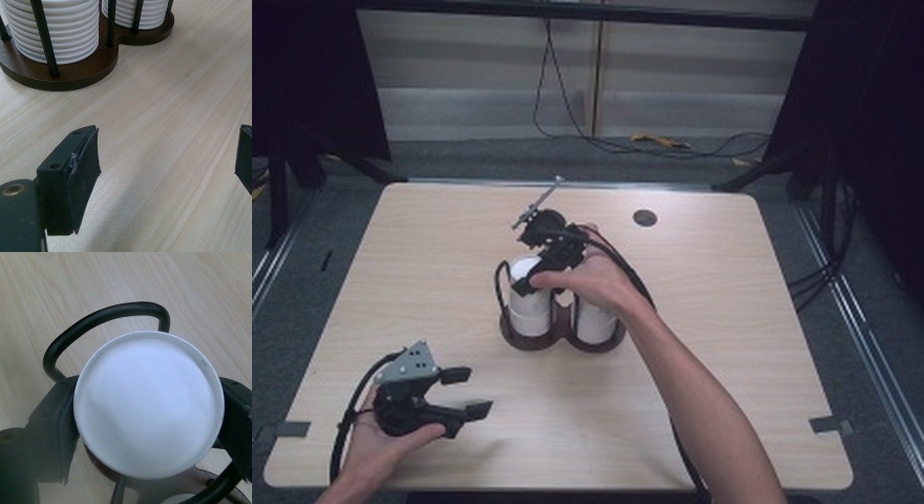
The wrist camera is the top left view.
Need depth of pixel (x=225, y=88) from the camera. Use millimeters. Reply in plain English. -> Pixel (x=225, y=88) has a depth from the camera of 220 millimeters.
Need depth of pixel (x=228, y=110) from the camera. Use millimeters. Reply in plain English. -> Pixel (x=228, y=110) has a depth from the camera of 201 millimeters.
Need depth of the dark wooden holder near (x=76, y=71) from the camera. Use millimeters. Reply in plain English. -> The dark wooden holder near (x=76, y=71) has a depth from the camera of 193 millimeters.
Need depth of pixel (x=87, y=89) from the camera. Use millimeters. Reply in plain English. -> Pixel (x=87, y=89) has a depth from the camera of 198 millimeters.
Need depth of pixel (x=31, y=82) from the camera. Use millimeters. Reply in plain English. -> Pixel (x=31, y=82) has a depth from the camera of 187 millimeters.
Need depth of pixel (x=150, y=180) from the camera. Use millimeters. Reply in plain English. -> Pixel (x=150, y=180) has a depth from the camera of 152 millimeters.
